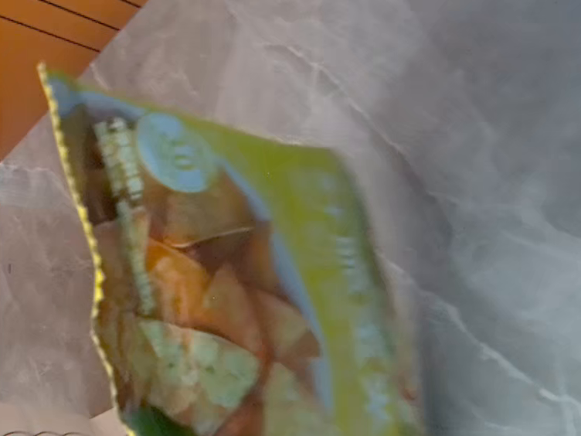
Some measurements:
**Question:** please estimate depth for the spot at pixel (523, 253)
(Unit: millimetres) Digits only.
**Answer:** 200

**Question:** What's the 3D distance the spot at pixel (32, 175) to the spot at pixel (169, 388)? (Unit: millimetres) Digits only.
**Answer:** 550

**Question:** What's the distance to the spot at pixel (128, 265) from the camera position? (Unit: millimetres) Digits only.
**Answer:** 105

